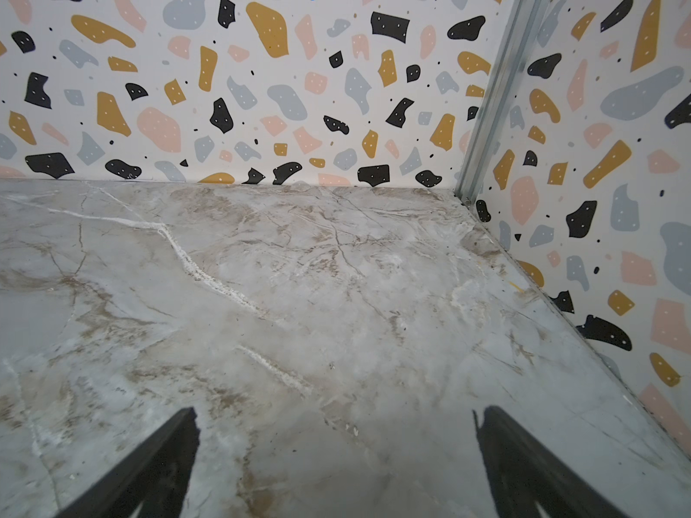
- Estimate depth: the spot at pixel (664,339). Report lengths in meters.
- 0.262 meters
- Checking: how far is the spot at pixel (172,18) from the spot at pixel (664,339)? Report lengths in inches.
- 24.1 inches
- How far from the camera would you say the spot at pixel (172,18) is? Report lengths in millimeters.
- 356 millimeters
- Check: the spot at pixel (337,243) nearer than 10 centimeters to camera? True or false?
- false
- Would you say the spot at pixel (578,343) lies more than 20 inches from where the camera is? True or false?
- false
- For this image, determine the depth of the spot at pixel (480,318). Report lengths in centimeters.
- 27.4 centimeters
